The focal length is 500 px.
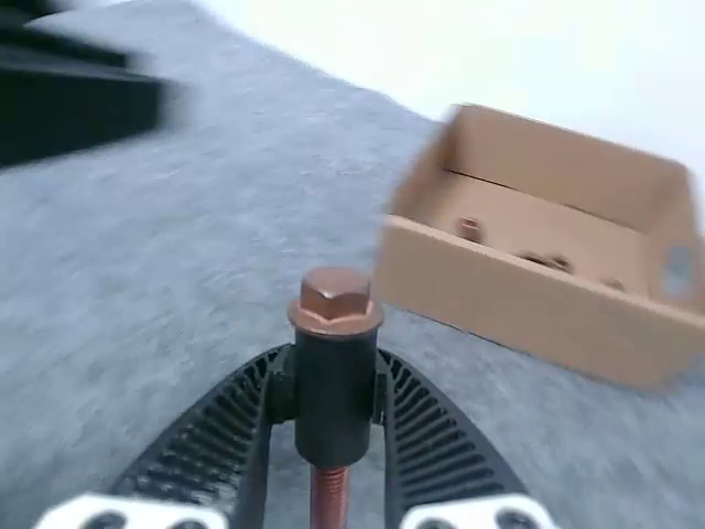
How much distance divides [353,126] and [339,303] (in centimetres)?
41.0

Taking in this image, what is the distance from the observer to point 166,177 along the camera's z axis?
0.397 m

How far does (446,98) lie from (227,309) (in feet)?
1.112

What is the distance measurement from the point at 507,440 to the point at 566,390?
0.182ft

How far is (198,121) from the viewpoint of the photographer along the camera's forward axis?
0.463 metres

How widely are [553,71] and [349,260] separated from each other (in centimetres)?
26.4

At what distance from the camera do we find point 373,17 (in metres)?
0.526

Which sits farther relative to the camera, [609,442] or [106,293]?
[106,293]

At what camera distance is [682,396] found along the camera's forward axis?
0.305m

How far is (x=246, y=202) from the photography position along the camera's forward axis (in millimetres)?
389

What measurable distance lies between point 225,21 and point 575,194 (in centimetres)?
49.4

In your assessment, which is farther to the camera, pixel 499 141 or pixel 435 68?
pixel 435 68

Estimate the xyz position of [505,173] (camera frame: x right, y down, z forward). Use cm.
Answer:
(12.6, -8.1, 44.2)

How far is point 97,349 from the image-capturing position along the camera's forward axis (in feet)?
0.921

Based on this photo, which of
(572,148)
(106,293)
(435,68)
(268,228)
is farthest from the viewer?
(435,68)

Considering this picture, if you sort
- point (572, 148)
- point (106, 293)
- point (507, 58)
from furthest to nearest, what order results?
point (507, 58), point (572, 148), point (106, 293)

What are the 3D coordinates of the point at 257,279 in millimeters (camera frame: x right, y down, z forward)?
(-71, 10, 332)

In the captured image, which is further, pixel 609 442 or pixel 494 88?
pixel 494 88

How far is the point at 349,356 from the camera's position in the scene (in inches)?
4.41

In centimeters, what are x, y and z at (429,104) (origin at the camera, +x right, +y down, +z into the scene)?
(7.1, -17.4, 53.7)

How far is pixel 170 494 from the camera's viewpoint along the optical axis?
3.08 inches

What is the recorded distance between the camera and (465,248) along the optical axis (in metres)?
0.282

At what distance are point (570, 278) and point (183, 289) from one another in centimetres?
23.3
